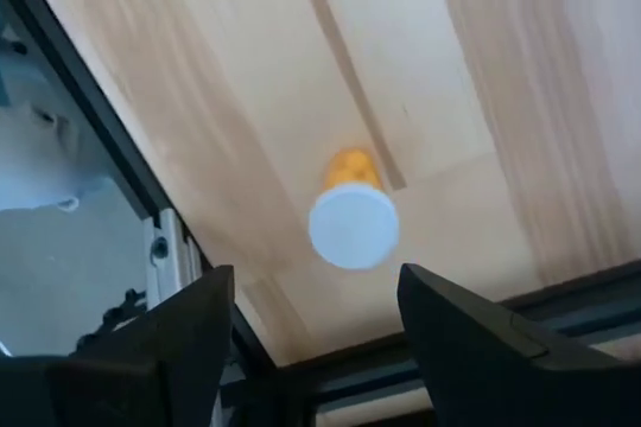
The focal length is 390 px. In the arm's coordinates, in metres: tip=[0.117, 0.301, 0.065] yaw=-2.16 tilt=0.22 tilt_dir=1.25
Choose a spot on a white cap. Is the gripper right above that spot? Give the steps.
White cap: pixel (353, 214)
Where the gripper would land: (322, 269)
Gap right in the picture ≈ 0.008 m
Gap up in the picture ≈ 0.019 m
Picture right, in the arm's axes = (cos(yaw), sin(yaw)) = (cos(-2.16), sin(-2.16)) = (-0.556, -0.831)
Picture up, in the arm's axes = (-sin(yaw), cos(yaw)) = (0.831, -0.556)
Move = gap right · picture right + gap up · picture up = 0.008 · (-0.556, -0.831) + 0.019 · (0.831, -0.556) = (0.011, -0.017) m
Goal = tip + move = (0.117, 0.301) + (0.011, -0.017) = (0.128, 0.284) m
Length of the move = √(0.011² + (-0.017)²) = 0.02025 m
Lined up (within 0.02 m)? 0.02025 ≥ 0.02, so no
